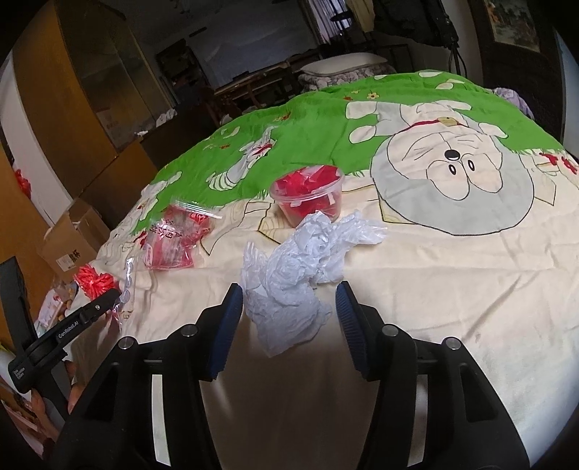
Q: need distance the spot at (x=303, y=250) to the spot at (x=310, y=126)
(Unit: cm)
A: It comes to 26.1 centimetres.
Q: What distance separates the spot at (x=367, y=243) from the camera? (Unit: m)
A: The camera is 0.133 metres from the spot at (x=367, y=243).
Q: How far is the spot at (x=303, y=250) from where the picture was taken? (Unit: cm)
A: The depth is 12.2 centimetres.
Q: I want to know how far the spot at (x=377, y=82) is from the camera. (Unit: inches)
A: The camera is 16.9 inches from the spot at (x=377, y=82).
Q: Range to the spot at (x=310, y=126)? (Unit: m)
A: Somewhere near 0.317 metres.
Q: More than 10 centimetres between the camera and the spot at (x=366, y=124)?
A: Yes
